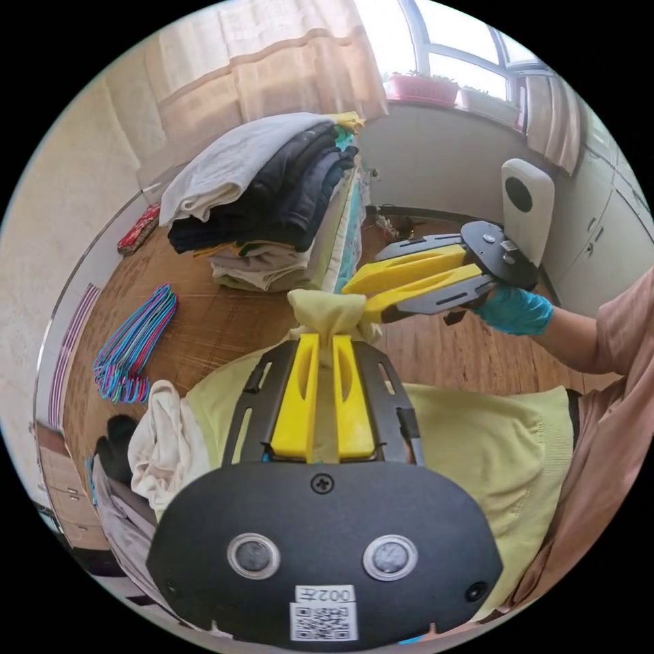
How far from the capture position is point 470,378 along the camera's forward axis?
2.648 feet

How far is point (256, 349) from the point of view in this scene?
0.388 meters

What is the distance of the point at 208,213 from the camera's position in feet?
0.732

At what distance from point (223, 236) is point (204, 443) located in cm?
38.7

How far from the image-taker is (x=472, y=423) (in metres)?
0.188

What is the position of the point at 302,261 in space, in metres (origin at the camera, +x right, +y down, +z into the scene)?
(-0.058, -0.147, 0.382)

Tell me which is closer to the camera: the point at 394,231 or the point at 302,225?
the point at 302,225

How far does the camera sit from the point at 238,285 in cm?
46.8

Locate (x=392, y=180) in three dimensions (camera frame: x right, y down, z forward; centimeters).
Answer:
(47.3, -117.2, 116.2)

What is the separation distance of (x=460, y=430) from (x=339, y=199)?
0.684 meters

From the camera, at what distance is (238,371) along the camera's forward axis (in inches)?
13.26

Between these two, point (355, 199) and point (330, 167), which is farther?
point (355, 199)

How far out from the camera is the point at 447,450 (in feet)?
0.586

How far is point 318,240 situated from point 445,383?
33.39 inches

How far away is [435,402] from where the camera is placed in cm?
22.2

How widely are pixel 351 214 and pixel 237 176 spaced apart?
568 millimetres

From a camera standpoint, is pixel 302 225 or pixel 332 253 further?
pixel 332 253

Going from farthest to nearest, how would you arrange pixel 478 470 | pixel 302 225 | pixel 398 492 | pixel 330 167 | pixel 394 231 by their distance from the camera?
pixel 394 231
pixel 330 167
pixel 302 225
pixel 478 470
pixel 398 492

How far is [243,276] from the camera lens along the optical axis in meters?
0.432

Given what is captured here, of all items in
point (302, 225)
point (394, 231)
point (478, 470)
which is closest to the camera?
point (478, 470)

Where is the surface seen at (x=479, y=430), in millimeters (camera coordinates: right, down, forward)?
(186, 122, 179)

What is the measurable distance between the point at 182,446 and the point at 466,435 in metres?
0.489

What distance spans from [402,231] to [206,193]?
139.9 cm
